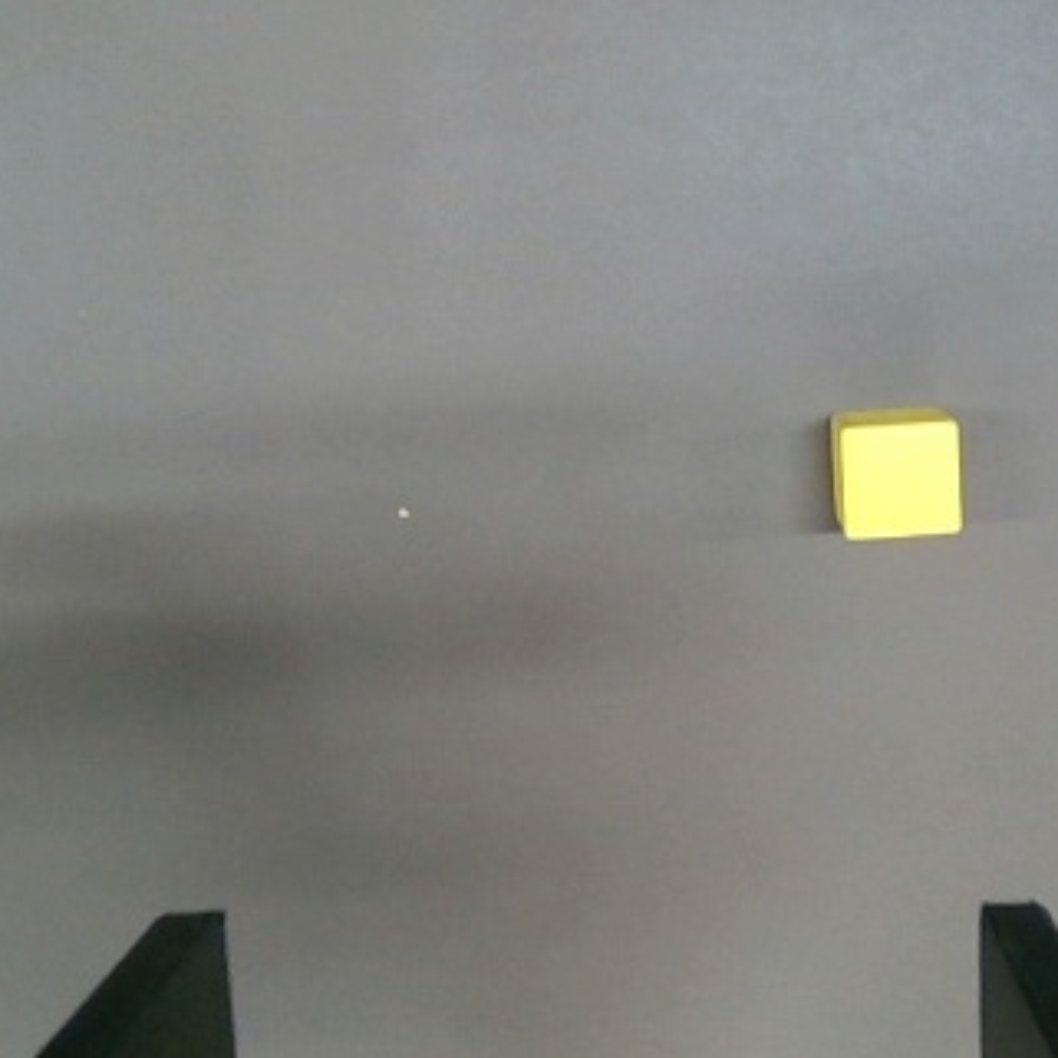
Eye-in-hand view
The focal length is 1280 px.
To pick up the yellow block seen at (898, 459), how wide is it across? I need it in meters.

0.053

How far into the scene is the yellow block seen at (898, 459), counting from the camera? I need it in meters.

0.543

